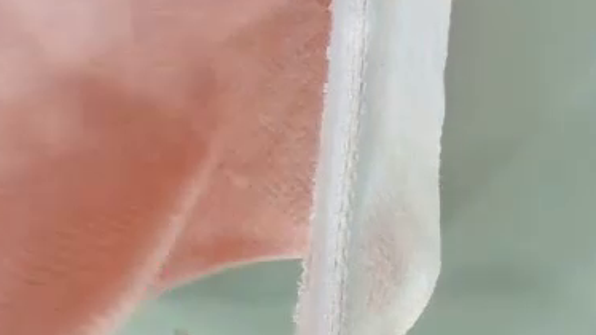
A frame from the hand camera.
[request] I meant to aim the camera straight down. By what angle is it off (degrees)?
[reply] 18
